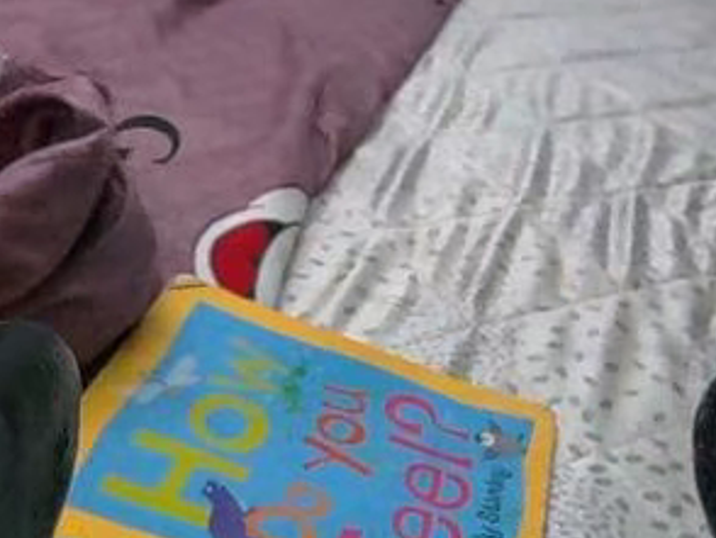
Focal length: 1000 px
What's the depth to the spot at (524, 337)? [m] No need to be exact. 0.49 m
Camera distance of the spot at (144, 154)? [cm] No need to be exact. 53 cm
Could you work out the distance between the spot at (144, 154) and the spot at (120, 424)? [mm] 206 mm
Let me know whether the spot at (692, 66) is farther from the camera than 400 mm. Yes
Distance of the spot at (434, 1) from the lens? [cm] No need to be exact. 84 cm
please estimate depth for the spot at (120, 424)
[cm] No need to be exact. 37 cm
